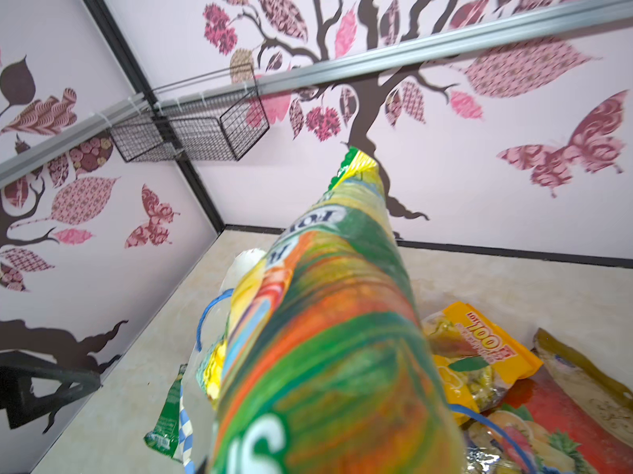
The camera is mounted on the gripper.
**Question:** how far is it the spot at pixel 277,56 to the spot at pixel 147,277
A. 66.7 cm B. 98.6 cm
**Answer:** A.

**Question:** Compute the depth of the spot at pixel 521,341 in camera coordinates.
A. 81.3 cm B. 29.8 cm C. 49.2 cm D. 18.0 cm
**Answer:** C.

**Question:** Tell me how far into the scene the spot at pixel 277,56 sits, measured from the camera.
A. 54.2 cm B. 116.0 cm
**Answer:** A.

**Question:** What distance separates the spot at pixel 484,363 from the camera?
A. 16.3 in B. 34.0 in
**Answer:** A.

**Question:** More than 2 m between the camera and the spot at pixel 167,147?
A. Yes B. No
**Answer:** B.

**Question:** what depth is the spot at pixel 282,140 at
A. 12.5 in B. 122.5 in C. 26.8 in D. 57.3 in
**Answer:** C.

